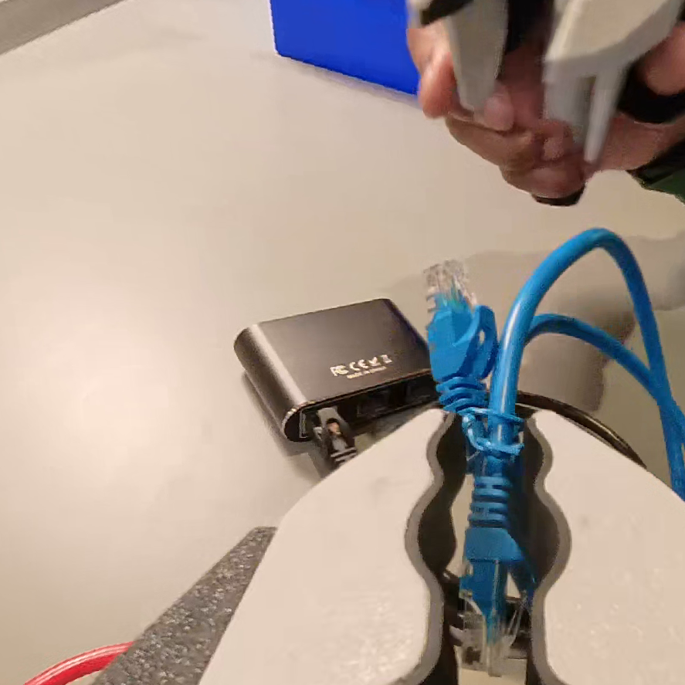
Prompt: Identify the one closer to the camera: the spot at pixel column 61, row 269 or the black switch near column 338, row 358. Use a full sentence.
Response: In the depth comparison of the spot at pixel column 61, row 269 and the black switch near column 338, row 358, the closer one is the black switch near column 338, row 358.

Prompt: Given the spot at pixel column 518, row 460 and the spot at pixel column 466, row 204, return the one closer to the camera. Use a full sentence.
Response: Between the spot at pixel column 518, row 460 and the spot at pixel column 466, row 204, the one that comes first in depth is the spot at pixel column 518, row 460.

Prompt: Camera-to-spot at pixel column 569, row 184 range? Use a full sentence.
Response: The camera sees the spot at pixel column 569, row 184 at a depth of 11.5 inches.

